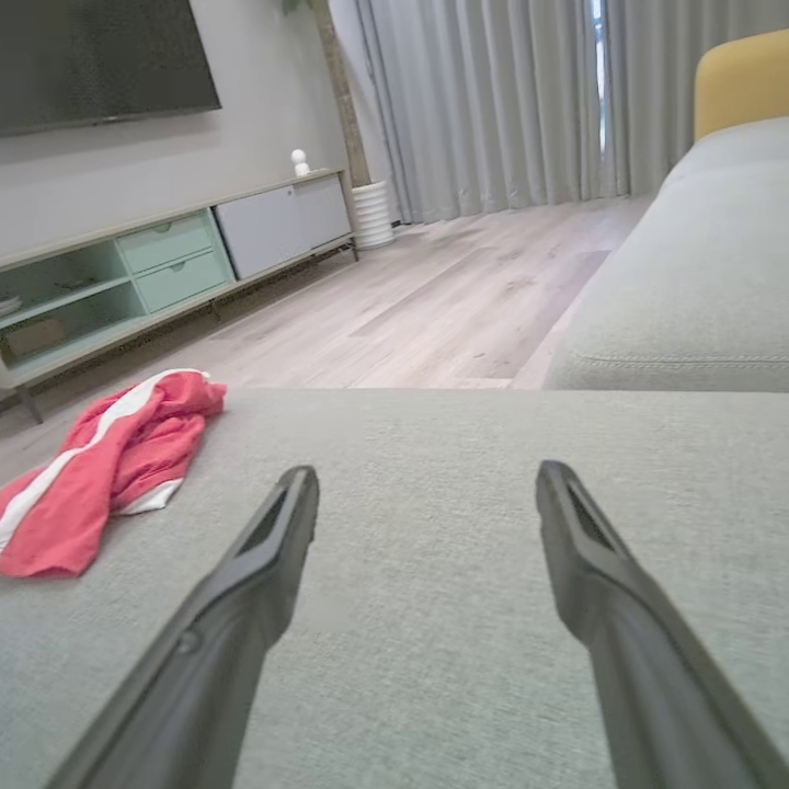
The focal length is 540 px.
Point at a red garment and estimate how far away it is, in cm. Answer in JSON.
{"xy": [31, 535], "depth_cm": 32.7}
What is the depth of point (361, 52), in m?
3.427
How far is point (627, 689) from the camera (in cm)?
6.6
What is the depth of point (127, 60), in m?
2.113
